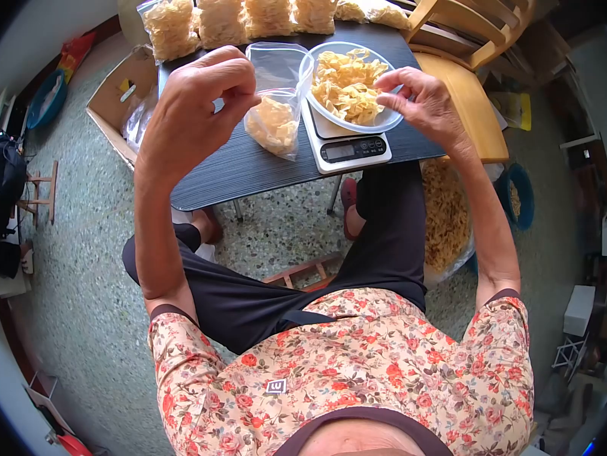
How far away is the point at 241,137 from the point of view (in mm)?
349

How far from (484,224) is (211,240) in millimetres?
785

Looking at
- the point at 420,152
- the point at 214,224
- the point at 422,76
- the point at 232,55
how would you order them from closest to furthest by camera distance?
the point at 232,55
the point at 422,76
the point at 420,152
the point at 214,224

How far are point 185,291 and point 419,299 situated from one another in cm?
46.1

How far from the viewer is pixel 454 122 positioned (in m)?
0.210

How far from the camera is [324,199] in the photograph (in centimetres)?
90.3

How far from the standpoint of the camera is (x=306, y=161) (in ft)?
1.221

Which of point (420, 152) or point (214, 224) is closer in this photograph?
point (420, 152)

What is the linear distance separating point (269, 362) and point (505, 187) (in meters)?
1.566

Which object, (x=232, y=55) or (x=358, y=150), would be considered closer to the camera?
(x=232, y=55)

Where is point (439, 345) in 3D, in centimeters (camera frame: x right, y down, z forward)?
(16.7, 14.7, 22.6)

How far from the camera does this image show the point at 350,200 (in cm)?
85.4

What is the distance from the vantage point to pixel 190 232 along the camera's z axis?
0.587 m

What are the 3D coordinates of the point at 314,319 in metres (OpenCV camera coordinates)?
(0.017, 0.142, 0.345)

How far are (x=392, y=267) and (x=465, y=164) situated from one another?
0.277 m

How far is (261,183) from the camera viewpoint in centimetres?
36.0

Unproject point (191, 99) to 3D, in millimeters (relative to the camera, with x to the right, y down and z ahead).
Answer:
(-75, -84, 125)

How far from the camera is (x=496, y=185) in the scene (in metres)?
1.086

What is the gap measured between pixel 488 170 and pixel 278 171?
3.793 ft

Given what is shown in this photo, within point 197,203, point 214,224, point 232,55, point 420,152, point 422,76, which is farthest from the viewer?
point 214,224

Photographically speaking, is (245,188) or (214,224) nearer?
(245,188)

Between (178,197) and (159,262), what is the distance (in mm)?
141

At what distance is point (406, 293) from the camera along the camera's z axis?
0.449m
